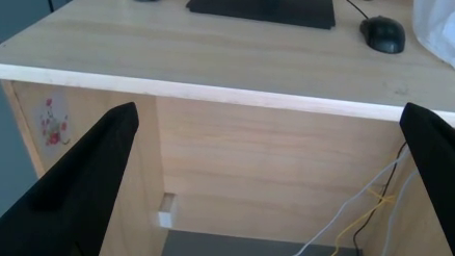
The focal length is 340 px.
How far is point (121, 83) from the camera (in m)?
0.345
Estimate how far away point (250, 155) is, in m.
1.014
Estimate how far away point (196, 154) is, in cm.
102.3
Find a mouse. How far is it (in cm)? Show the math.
Pixel: (382, 30)
Endpoints: (359, 28), (404, 39)
Apparent size = √((404 − 359)² + (39 − 28)²) = 46 px
Real size ≈ 6.5 cm
Depth = focal length × real size / apparent size = 340 × 6.5 / 46 = 48.0 cm
